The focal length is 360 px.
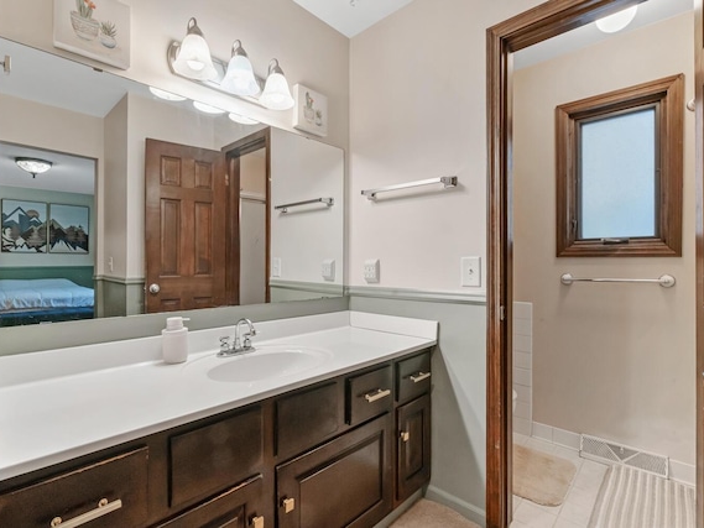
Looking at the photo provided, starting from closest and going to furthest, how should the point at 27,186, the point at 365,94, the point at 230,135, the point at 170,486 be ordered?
1. the point at 170,486
2. the point at 27,186
3. the point at 230,135
4. the point at 365,94

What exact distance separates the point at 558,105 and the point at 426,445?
2.16 metres

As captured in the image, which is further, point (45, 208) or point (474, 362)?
point (474, 362)

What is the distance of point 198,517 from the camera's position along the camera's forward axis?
2.93 ft

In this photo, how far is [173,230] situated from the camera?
1428mm

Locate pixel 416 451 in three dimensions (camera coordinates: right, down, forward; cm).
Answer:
(29, 85, 165)

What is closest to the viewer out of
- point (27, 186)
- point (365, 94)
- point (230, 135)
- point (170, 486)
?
point (170, 486)

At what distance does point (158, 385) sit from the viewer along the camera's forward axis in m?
1.06

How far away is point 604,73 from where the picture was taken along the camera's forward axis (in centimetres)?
220

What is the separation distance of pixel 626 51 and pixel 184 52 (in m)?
2.35

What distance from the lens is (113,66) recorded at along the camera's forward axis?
1220mm

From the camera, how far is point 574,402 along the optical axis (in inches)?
90.2

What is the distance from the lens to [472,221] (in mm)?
1615

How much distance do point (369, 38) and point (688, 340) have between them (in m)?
2.32

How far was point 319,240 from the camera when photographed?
1974 mm

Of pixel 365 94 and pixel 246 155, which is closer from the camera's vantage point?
pixel 246 155

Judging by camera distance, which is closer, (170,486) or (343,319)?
(170,486)

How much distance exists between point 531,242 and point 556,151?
1.93 ft

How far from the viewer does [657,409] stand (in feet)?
6.72

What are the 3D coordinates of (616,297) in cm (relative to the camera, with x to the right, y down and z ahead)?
(153, 19, 217)

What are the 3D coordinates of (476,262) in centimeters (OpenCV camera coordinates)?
(54, -1, 159)

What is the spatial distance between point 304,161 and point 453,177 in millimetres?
760

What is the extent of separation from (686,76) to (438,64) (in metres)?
1.35
